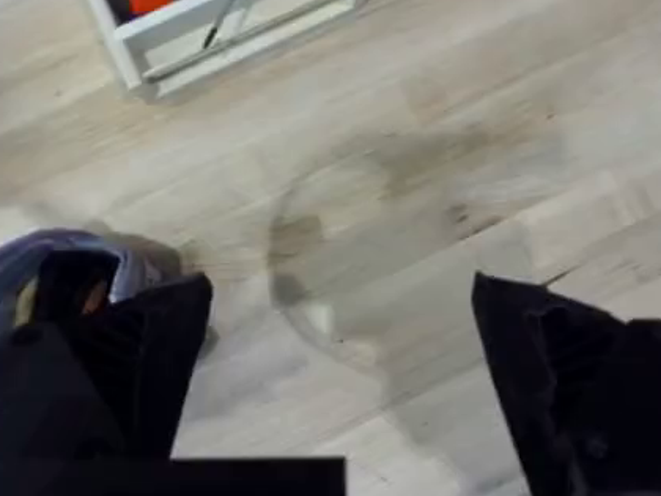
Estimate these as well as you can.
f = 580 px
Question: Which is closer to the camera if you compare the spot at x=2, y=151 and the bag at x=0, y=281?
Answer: The bag at x=0, y=281

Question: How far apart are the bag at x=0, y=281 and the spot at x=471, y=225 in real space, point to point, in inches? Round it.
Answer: 13 inches

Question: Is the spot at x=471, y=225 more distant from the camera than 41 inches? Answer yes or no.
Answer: No

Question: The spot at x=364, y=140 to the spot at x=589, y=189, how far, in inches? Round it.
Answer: 7 inches

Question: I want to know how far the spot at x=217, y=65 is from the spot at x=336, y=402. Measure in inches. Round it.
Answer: 11 inches

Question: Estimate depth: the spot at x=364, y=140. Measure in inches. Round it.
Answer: 17 inches

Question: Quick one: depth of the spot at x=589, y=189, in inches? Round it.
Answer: 17 inches

